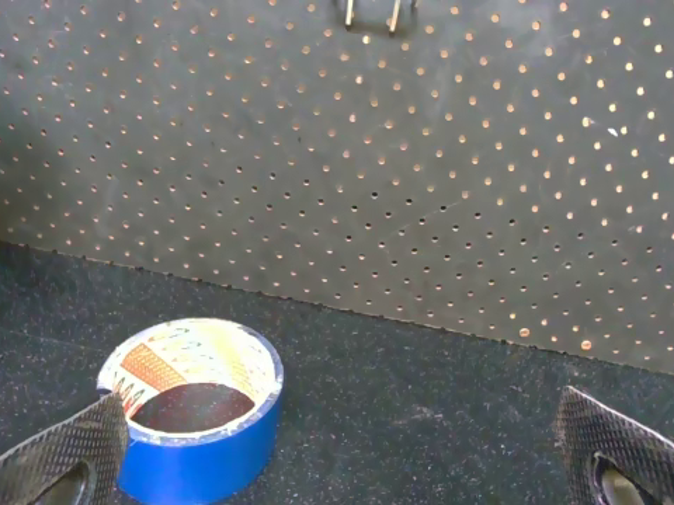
(1) Would you say the pegboard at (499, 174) is left or right of the gripper?
Solution: right
(2) Would you say the tape roll is left or right of the gripper?
Solution: left
(3) Along the approach vector, what's the offset from the TCP to the pegboard? I need it in centimeters.
Solution: 24.1
(4) As the gripper's camera sees it, which way, up or down, to aim at the tape roll?
Solution: down
(5) With 3 cm more along my pointing direction, would I still be short of the tape roll? (yes/no)
Solution: yes
